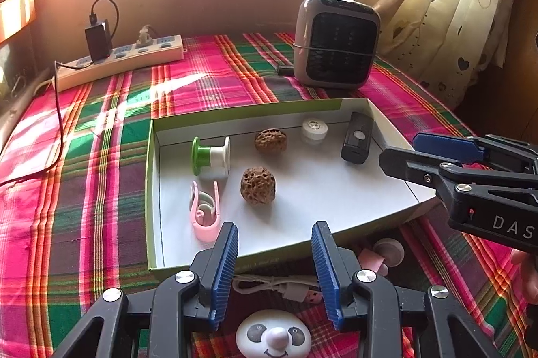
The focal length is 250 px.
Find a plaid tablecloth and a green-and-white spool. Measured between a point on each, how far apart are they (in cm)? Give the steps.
Plaid tablecloth: at (71, 214), depth: about 17.0 cm
Green-and-white spool: at (211, 155), depth: about 20.1 cm
Offset in the image plane: about 14.3 cm
Depth offset = 20.1 - 17.0 = 3.1 cm
Distance = sqrt(offset in the image plane^2 + depth offset^2) = sqrt(14.3^2 + 3.1^2) = 14.6 cm
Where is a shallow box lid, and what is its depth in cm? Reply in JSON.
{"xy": [155, 198], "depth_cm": 17.9}
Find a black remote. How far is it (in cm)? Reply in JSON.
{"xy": [358, 137], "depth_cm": 24.2}
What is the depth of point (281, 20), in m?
0.538
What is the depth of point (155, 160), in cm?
20.6
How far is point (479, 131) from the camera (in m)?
0.774
